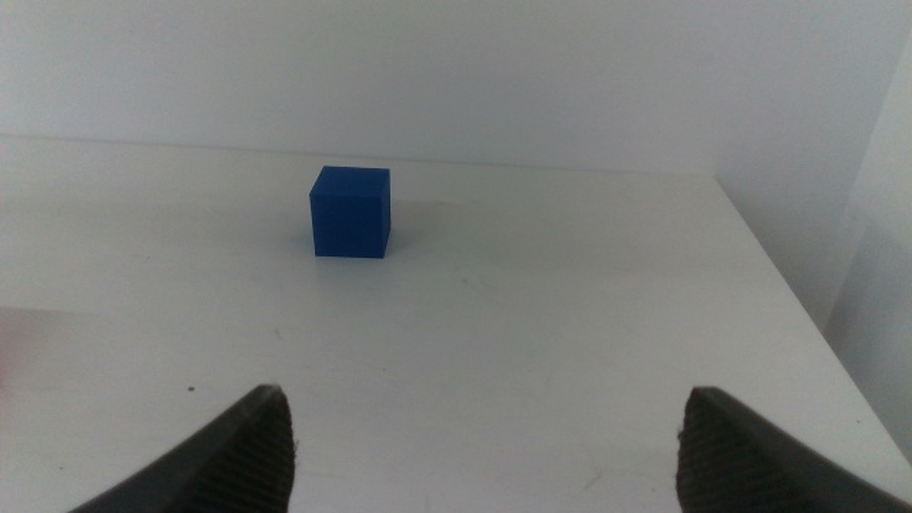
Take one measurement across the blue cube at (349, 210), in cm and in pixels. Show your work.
Real size ≈ 6.7 cm
Opposite edges: (349, 167), (349, 255)
Size in pixels = 255 - 167 = 88 px
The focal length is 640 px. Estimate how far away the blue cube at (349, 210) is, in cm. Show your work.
Depth = focal length * real size / size in pixels = 640 * 6.7 / 88 = 48.7 cm
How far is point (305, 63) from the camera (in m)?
0.614
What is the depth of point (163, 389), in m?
0.344
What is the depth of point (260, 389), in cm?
11.1
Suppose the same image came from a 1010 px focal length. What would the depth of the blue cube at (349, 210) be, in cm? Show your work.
Depth = focal length * real size / size in pixels = 1010 * 6.7 / 88 = 76.9 cm
